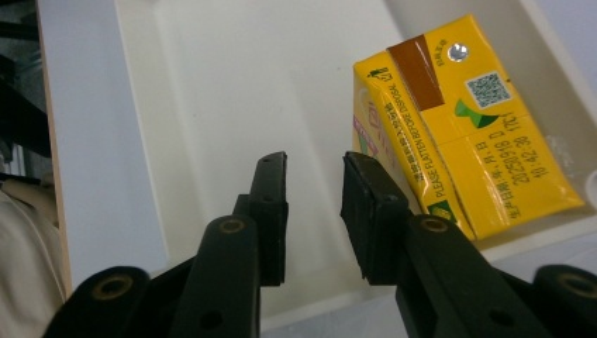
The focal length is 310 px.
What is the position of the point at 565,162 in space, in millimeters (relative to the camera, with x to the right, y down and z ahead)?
(106, -2, 120)

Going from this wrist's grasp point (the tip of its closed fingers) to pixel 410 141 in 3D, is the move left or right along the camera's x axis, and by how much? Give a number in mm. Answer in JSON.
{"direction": "right", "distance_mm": 24}

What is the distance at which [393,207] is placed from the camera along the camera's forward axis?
7.1 cm

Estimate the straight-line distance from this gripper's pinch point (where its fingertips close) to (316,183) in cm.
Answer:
8.6

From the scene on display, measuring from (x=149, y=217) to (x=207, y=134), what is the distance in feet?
0.237

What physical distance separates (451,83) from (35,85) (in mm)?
1561

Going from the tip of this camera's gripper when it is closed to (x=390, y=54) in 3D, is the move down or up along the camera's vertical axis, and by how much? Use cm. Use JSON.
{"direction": "up", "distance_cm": 4.2}

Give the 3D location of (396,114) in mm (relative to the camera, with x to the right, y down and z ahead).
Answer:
(29, -16, 90)

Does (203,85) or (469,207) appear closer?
(469,207)

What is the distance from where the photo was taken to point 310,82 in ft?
0.700

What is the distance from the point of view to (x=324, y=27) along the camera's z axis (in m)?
0.220

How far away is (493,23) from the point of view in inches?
5.35

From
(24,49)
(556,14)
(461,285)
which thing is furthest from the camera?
(24,49)

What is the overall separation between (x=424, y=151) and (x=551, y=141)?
0.081m

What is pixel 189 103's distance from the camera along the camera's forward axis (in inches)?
9.03

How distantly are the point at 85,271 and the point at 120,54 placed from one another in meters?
0.174

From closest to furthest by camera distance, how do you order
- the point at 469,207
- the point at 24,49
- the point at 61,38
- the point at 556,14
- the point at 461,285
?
the point at 461,285 → the point at 469,207 → the point at 556,14 → the point at 61,38 → the point at 24,49

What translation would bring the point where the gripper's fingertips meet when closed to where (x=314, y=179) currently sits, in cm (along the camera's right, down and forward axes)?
(0.2, 0.1, 8.6)

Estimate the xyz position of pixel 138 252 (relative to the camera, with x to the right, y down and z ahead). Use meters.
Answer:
(-0.112, 0.059, 0.214)

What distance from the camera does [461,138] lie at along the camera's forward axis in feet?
0.279

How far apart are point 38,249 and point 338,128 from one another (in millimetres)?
291

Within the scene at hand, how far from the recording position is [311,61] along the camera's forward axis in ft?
0.710

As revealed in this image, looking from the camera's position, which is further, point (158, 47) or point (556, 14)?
point (158, 47)

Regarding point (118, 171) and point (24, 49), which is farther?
point (24, 49)

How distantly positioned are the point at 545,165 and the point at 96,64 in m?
0.310

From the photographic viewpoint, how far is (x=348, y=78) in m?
0.208

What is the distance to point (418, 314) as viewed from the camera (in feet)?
0.212
